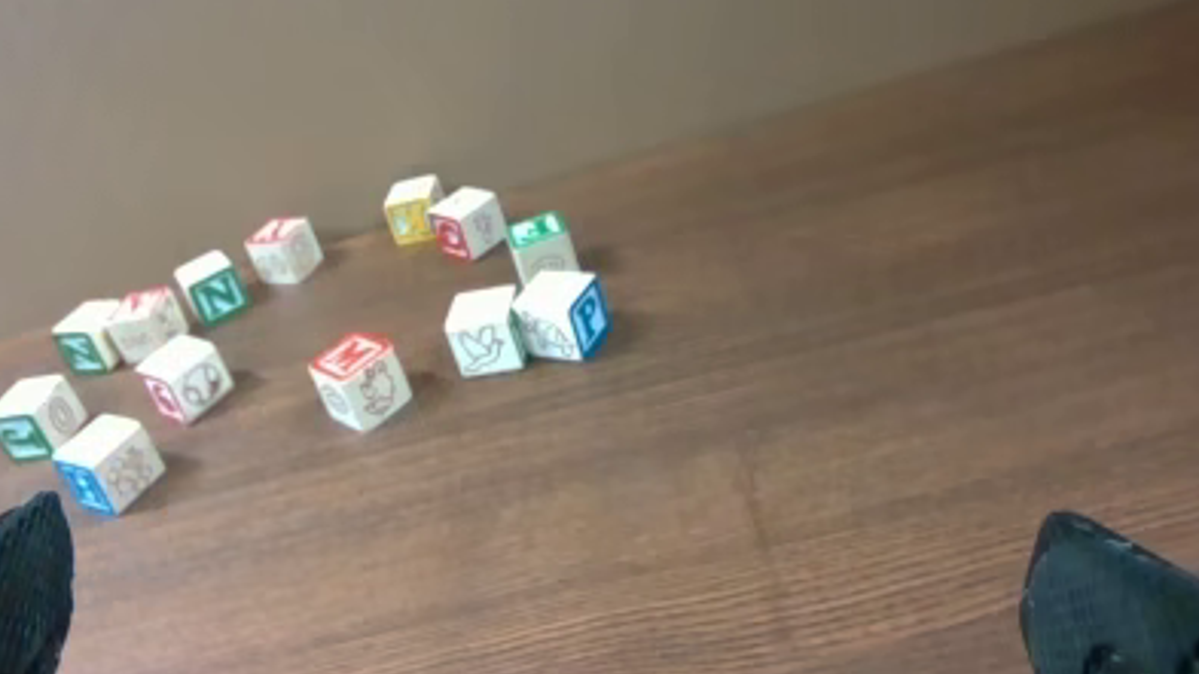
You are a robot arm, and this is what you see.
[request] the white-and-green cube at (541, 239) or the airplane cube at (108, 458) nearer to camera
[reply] The airplane cube is in front.
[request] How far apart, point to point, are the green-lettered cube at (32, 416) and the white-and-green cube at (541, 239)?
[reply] Around 26.8 centimeters, point to point.
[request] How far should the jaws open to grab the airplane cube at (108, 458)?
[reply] Just about 4.1 centimeters.
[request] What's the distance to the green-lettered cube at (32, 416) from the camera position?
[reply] 48.8 centimeters or so.
